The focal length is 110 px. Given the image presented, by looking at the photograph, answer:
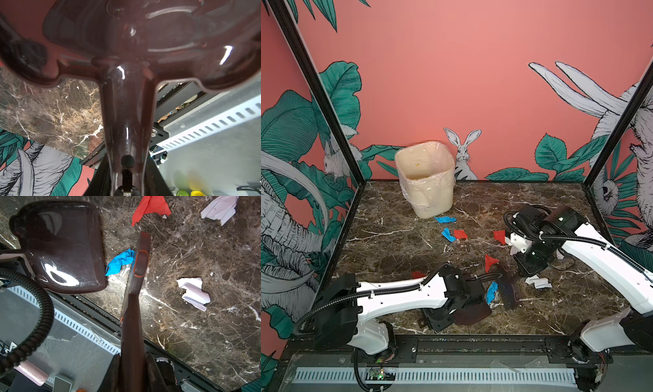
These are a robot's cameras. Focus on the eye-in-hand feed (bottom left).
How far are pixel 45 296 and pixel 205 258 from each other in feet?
0.909

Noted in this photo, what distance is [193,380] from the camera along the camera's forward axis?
349mm

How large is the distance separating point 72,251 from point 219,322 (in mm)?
379

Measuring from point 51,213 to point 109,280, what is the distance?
0.157 m

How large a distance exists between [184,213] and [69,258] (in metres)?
0.246

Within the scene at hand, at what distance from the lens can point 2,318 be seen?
40.8 centimetres

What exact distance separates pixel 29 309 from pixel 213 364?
60.8 centimetres

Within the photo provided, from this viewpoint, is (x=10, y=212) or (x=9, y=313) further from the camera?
(x=9, y=313)

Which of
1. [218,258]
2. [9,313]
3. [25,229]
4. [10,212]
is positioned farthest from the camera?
[9,313]

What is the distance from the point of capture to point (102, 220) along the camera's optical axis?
0.786 ft

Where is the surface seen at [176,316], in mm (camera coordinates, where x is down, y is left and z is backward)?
(57, -122, -287)

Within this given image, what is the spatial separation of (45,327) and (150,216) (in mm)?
240

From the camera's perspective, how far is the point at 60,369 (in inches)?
18.22

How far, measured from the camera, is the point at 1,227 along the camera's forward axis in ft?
0.938

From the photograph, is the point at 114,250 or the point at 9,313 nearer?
the point at 114,250

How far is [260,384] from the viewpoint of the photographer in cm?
34.6

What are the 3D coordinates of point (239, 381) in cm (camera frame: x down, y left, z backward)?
(25.2, -33.5, -32.3)

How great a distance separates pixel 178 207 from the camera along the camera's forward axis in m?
0.210

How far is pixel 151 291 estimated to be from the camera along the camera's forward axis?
27.5cm

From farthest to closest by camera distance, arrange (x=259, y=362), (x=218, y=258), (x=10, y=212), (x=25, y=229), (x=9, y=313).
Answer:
(x=9, y=313)
(x=259, y=362)
(x=10, y=212)
(x=218, y=258)
(x=25, y=229)

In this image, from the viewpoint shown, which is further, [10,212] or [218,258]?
[10,212]

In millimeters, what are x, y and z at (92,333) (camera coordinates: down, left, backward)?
(122, 123, -357)

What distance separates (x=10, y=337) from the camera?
17.36 inches
